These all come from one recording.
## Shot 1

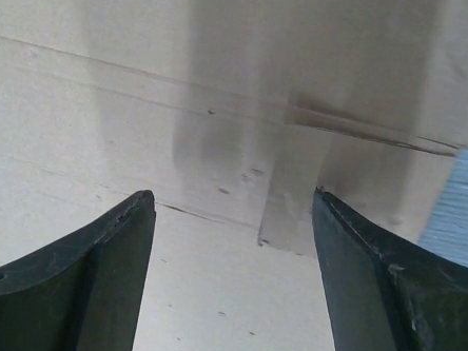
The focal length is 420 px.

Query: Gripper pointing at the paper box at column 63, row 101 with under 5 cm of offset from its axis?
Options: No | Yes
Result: No
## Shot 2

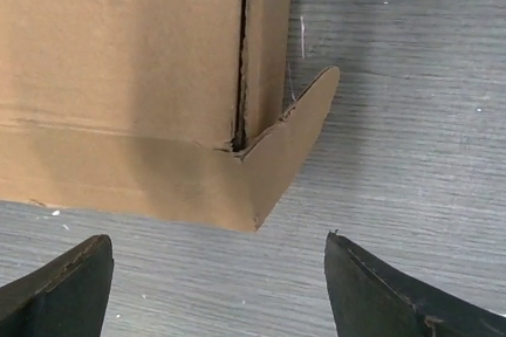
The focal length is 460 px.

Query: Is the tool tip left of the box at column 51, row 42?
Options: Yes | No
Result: No
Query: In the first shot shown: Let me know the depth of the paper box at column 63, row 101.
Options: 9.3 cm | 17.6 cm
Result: 17.6 cm
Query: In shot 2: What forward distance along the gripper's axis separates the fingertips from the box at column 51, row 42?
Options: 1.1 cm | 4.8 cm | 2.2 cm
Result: 4.8 cm
